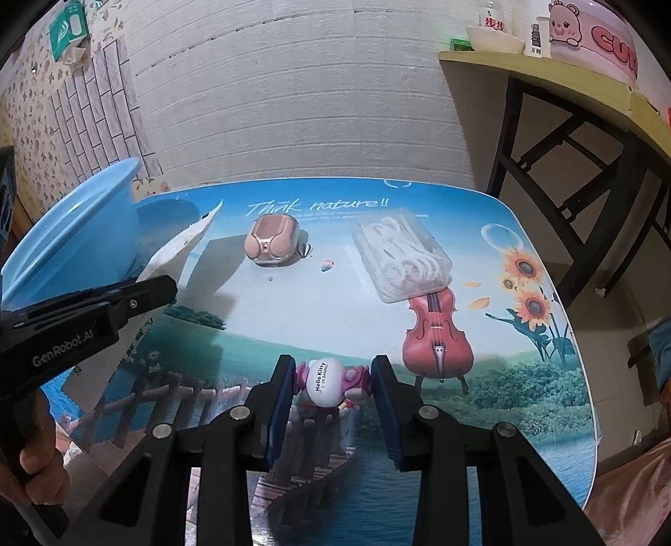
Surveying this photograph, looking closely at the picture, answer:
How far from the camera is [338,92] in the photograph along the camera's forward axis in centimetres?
58.1

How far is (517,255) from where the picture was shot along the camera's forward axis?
0.21 metres

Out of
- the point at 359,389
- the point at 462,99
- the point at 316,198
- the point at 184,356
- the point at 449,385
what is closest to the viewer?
the point at 359,389

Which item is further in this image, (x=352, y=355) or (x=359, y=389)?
(x=352, y=355)

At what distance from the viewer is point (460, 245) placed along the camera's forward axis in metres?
0.22

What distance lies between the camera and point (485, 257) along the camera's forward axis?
21.1 cm

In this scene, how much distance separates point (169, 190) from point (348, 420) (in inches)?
40.68

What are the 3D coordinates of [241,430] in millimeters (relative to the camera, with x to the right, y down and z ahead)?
(-28, 47, 66)

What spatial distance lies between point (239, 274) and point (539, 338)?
0.784 ft

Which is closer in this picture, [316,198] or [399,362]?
[399,362]

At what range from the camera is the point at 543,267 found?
0.20 meters

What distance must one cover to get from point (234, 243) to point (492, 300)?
0.23 metres

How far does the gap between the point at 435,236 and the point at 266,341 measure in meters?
0.17

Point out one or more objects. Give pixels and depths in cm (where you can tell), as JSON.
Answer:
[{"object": "basin", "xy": [71, 237]}, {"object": "pink earbud case", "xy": [268, 242], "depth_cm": 19.6}, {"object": "sachet", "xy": [188, 242], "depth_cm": 16.4}, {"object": "low table", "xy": [527, 407], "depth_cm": 11.5}]

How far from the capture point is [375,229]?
212mm

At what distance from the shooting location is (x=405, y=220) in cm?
21.1

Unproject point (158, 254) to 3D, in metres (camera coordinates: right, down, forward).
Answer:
(-0.125, -0.015, 0.157)

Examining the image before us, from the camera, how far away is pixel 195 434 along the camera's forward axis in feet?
0.21
